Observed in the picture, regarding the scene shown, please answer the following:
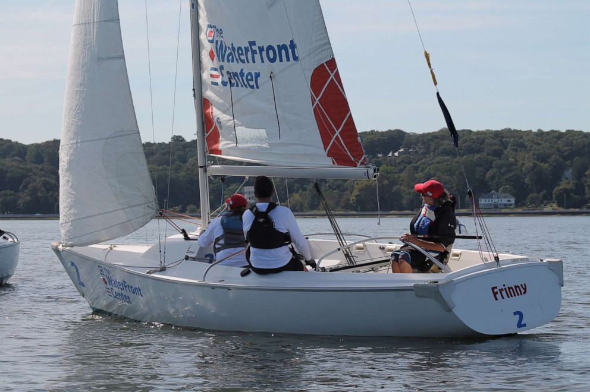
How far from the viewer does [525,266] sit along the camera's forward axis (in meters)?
16.0

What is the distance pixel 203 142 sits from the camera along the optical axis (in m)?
20.9

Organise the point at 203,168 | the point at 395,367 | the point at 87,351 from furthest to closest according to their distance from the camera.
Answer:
the point at 203,168, the point at 87,351, the point at 395,367

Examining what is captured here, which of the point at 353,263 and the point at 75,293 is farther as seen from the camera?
the point at 75,293

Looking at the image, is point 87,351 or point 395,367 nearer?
point 395,367

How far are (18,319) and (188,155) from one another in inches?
1643

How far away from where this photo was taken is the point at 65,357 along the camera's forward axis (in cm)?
1675

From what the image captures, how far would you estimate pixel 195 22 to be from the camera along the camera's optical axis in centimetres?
2075

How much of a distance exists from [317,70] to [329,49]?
373 mm

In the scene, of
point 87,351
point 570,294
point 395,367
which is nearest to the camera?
point 395,367

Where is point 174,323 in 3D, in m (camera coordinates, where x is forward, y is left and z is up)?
(18.94, 1.36, -1.44)

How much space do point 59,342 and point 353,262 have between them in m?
3.43

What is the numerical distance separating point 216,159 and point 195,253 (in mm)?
1858

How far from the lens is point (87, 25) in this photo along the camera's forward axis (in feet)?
69.9

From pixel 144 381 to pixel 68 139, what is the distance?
7.28 meters

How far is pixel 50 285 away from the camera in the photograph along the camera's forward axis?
3234 centimetres

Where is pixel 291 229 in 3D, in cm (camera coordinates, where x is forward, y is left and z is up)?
(1631, 4, -33)

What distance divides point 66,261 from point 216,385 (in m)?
8.84

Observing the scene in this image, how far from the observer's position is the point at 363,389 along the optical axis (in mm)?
13359

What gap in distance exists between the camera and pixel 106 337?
18.9 metres

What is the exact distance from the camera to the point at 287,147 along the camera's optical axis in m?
19.6

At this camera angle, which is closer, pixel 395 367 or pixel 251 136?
pixel 395 367

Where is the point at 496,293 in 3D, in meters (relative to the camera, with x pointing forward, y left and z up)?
(15.52, -1.87, -0.91)
